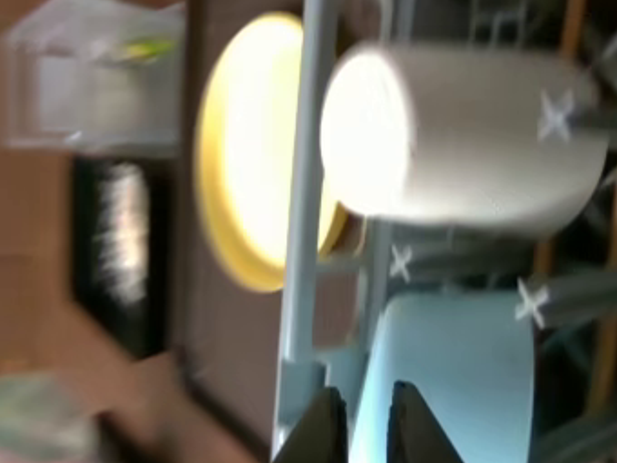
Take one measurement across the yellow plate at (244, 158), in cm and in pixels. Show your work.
Real size ≈ 19.0 cm
Opposite edges: (234, 279), (254, 20)
Apparent size = √((254 − 234)² + (279 − 20)²) = 260 px
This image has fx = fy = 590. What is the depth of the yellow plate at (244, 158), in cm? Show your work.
Distance from the camera = focal length × real size / apparent size = 590 × 19.0 / 260 = 43.1 cm
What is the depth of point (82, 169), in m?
0.725
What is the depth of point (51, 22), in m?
0.627
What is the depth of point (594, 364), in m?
0.216
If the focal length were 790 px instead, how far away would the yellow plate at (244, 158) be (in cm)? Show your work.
Distance from the camera = focal length × real size / apparent size = 790 × 19.0 / 260 = 57.7 cm
